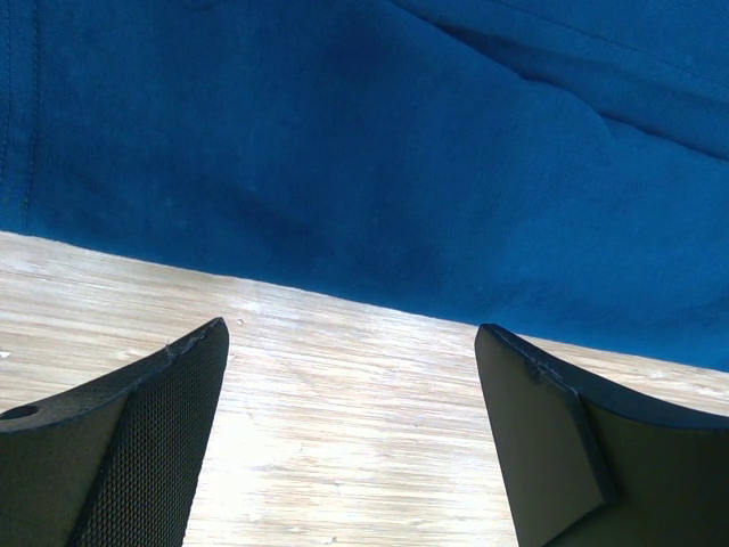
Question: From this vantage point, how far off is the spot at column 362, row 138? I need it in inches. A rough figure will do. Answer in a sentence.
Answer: The spot at column 362, row 138 has a depth from the camera of 6 in.

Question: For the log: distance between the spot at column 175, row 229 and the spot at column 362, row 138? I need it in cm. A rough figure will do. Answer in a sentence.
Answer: The straight-line distance between the spot at column 175, row 229 and the spot at column 362, row 138 is 7 cm.

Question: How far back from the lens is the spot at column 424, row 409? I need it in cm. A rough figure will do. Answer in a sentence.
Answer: The camera is separated from the spot at column 424, row 409 by 21 cm.

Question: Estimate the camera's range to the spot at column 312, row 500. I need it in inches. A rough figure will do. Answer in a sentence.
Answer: The spot at column 312, row 500 sits 9 in from the camera.

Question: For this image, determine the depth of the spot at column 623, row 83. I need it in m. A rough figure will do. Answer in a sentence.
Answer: The range from the camera to the spot at column 623, row 83 is 0.16 m.

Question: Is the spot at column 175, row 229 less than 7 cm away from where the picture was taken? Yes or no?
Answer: No

